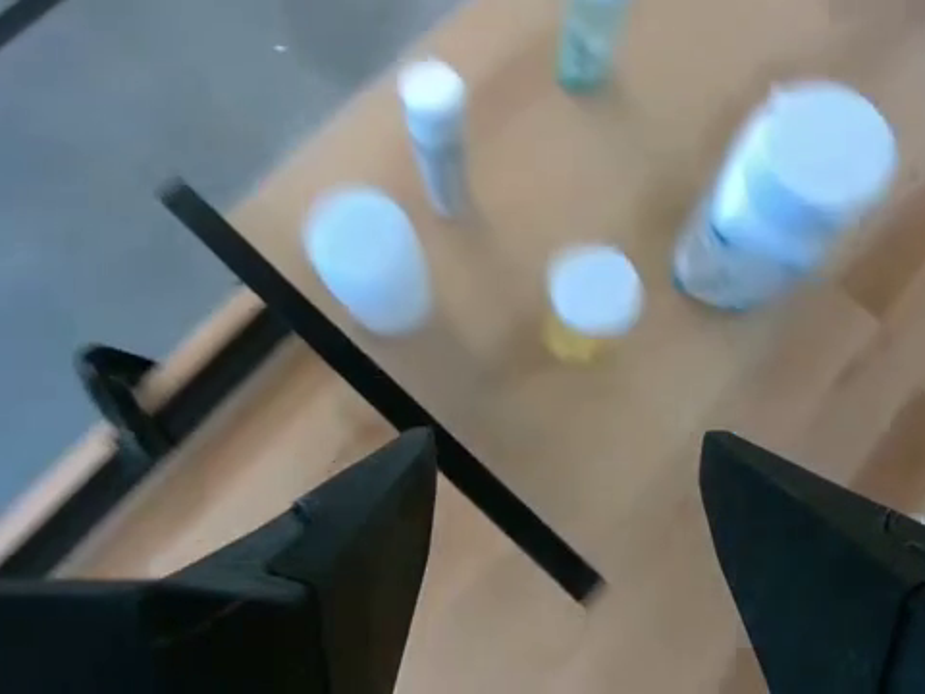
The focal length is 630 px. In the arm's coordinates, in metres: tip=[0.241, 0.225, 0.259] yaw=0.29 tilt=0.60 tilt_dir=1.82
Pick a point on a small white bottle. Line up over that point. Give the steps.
Small white bottle: at (432, 85)
Spot straight below the gripper: (544, 488)
Offset right in the image ≈ -0.036 m
Offset up in the image ≈ 0.114 m
Image right, in the arm's axes = (cos(yaw), sin(yaw)) = (cos(0.29), sin(0.29)) = (0.958, 0.286)
Image up, in the arm's axes = (-sin(yaw), cos(yaw)) = (-0.286, 0.958)
Move = offset right × image right + offset up × image up = -0.036 × (0.958, 0.286) + 0.114 × (-0.286, 0.958) = (-0.067, 0.099) m
Goal = tip + move = (0.241, 0.225) + (-0.067, 0.099) = (0.174, 0.324) m
Length of the move = √((-0.067)² + 0.099²) = 0.120 m
Lined up already (within 0.02 m)? 0.120 ≥ 0.02, so no
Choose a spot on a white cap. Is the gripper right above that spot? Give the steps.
White cap: at (594, 280)
Spot straight below the gripper: (544, 488)
Offset right in the image ≈ 0.012 m
Offset up in the image ≈ 0.058 m
Image right, in the arm's axes = (cos(yaw), sin(yaw)) = (cos(0.29), sin(0.29)) = (0.958, 0.286)
Image up, in the arm's axes = (-sin(yaw), cos(yaw)) = (-0.286, 0.958)
Move = offset right × image right + offset up × image up = 0.012 × (0.958, 0.286) + 0.058 × (-0.286, 0.958) = (-0.005, 0.059) m
Goal = tip + move = (0.241, 0.225) + (-0.005, 0.059) = (0.236, 0.284) m
Length of the move = √((-0.005)² + 0.059²) = 0.059 m
Lined up (within 0.02 m)? 0.059 ≥ 0.02, so no
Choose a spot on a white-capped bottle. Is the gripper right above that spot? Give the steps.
White-capped bottle: at (810, 166)
Spot straight below the gripper: (544, 488)
Offset right in the image ≈ 0.071 m
Offset up in the image ≈ 0.083 m
Image right, in the arm's axes = (cos(yaw), sin(yaw)) = (cos(0.29), sin(0.29)) = (0.958, 0.286)
Image up, in the arm's axes = (-sin(yaw), cos(yaw)) = (-0.286, 0.958)
Move = offset right × image right + offset up × image up = 0.071 × (0.958, 0.286) + 0.083 × (-0.286, 0.958) = (0.044, 0.100) m
Goal = tip + move = (0.241, 0.225) + (0.044, 0.100) = (0.285, 0.325) m
Length of the move = √(0.044² + 0.100²) = 0.109 m
Lined up (within 0.02 m)? 0.109 ≥ 0.02, so no
